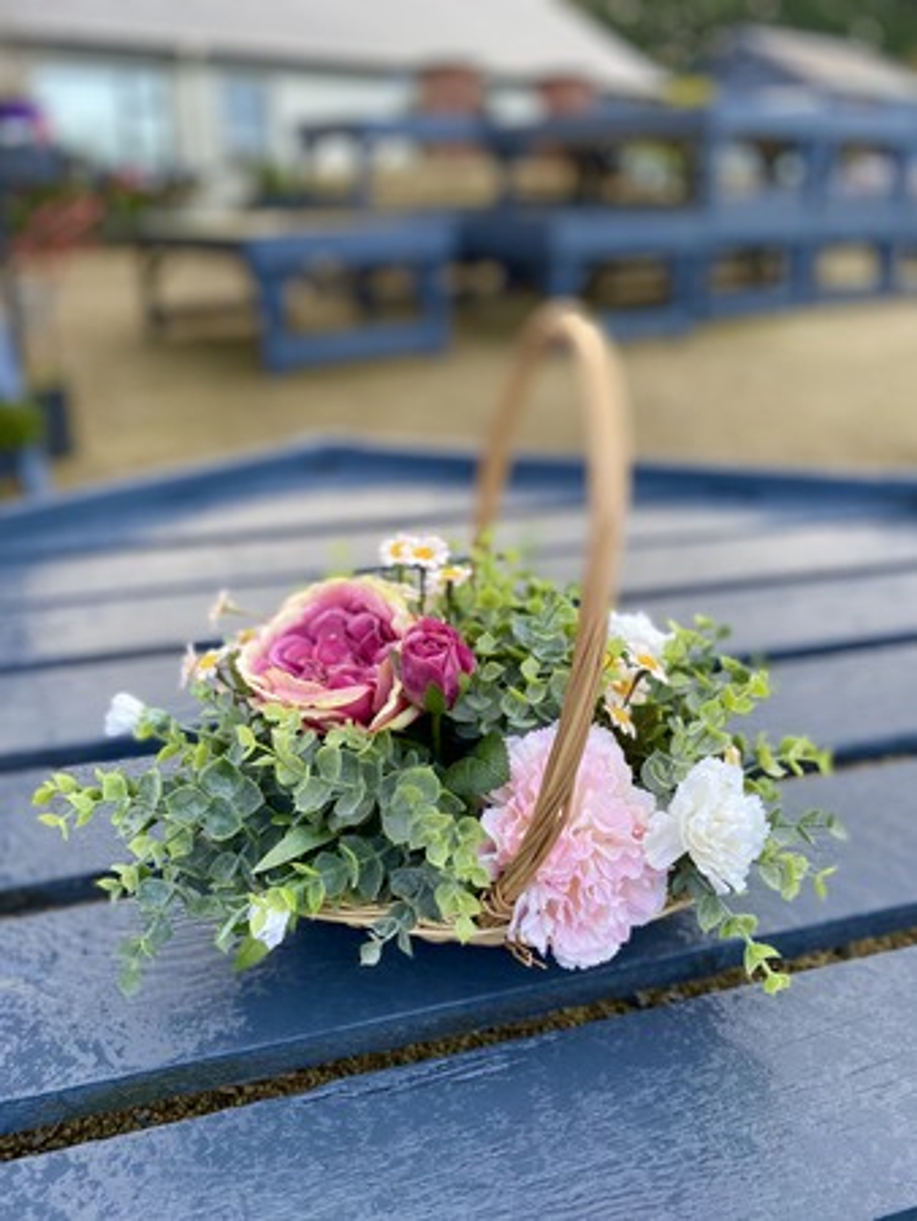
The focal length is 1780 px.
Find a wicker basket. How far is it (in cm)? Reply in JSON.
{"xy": [592, 601], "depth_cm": 62.2}
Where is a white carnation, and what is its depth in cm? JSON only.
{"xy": [712, 826], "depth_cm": 64.5}
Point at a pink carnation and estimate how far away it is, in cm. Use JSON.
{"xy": [581, 853], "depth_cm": 65.3}
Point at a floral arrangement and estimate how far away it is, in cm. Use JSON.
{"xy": [449, 774], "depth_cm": 67.5}
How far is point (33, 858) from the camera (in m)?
0.791
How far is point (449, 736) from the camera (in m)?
0.695
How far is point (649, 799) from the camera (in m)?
0.670
